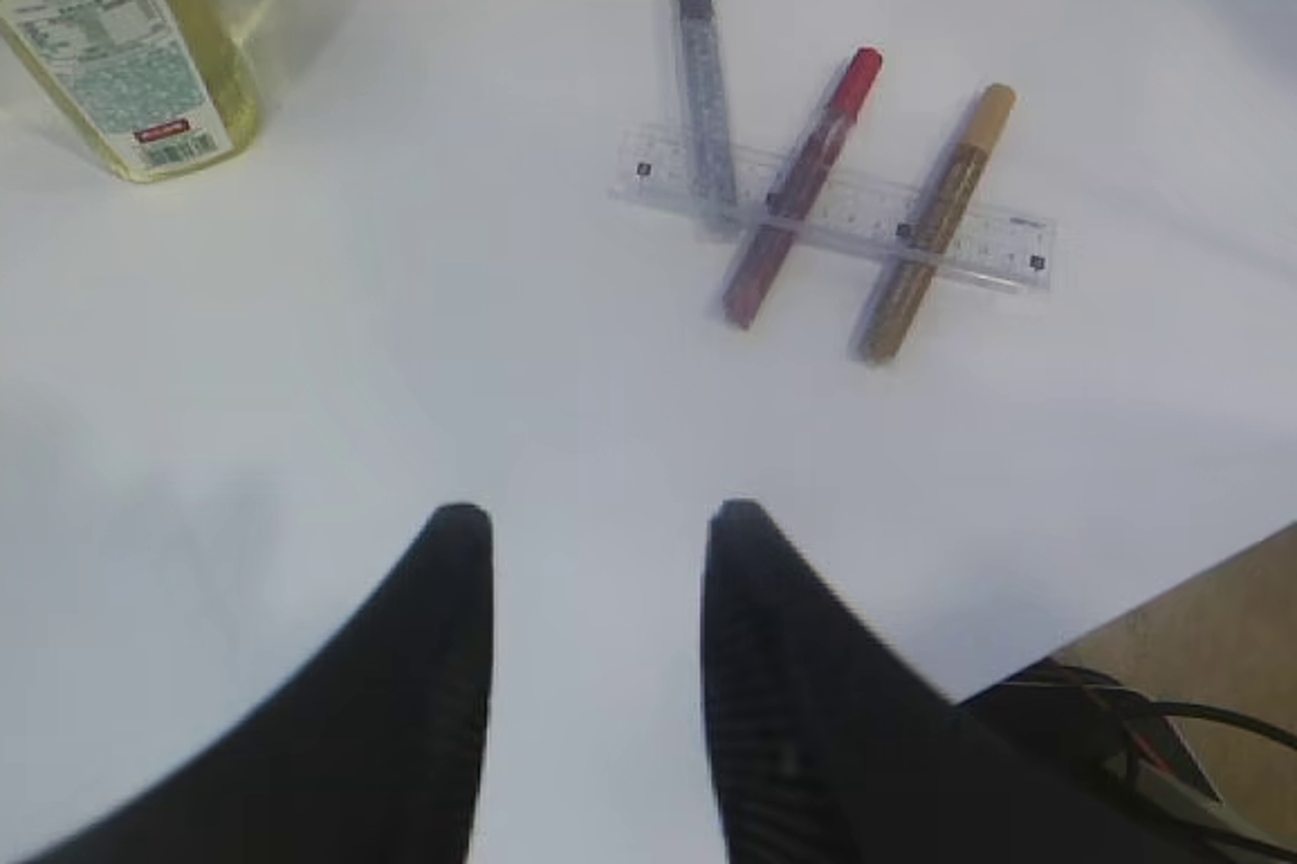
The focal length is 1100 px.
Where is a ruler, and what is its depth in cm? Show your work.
Position in the image: (999, 247)
Edges: (827, 248), (845, 172)
Apparent span = sqrt((845 - 827)^2 + (248 - 172)^2) = 78 px
Actual span: about 3.2 cm
Depth = focal length * actual span / apparent span = 1100 * 3.2 / 78 = 45.1 cm
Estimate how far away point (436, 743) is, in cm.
8.4
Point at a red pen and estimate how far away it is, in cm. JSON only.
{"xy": [790, 203], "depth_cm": 42.4}
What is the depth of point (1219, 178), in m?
0.446
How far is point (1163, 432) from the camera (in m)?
0.409
